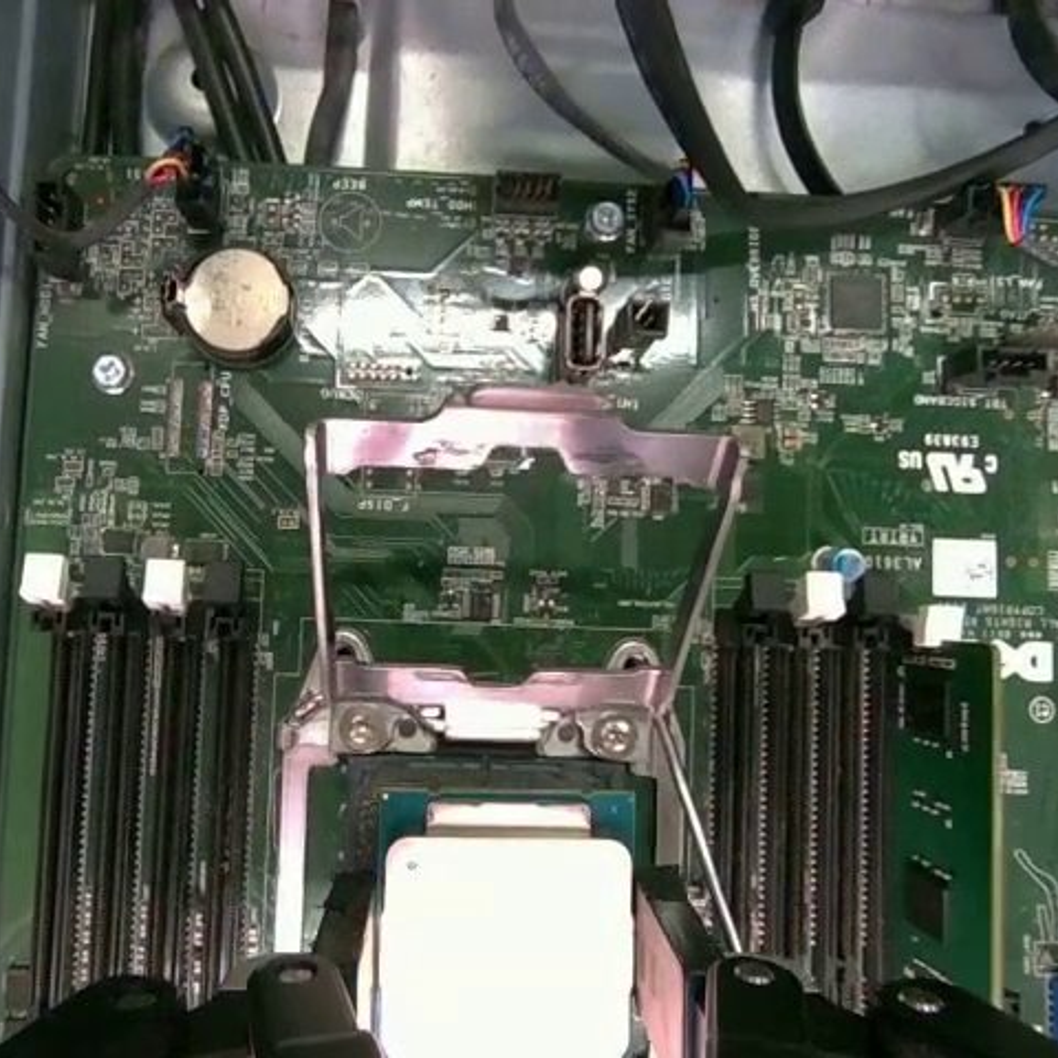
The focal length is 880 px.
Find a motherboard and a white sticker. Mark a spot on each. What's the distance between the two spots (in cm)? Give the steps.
Motherboard: at (911, 695), depth ≈ 15.9 cm
White sticker: at (966, 563), depth ≈ 17.3 cm
Offset across the image ≈ 3.0 cm
Depth offset = 17.3 - 15.9 = 1.4 cm
Total distance = sqrt(offset across the image^2 + depth offset^2) = sqrt(3.0^2 + 1.4^2) = 3.3 cm
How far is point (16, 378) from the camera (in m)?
0.17
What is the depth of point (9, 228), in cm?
16.2
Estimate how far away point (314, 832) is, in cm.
16.2
